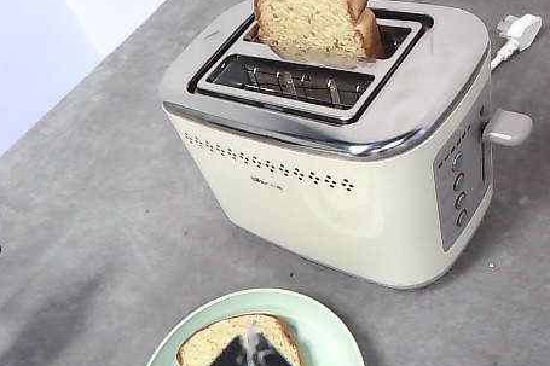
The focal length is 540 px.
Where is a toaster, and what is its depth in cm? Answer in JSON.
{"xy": [357, 167], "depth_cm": 35.4}
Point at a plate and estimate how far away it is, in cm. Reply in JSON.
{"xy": [330, 352], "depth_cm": 45.8}
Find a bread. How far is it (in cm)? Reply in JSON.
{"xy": [311, 11], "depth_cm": 41.3}
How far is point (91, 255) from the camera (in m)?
0.644
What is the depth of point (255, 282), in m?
0.538
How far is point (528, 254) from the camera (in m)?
0.457
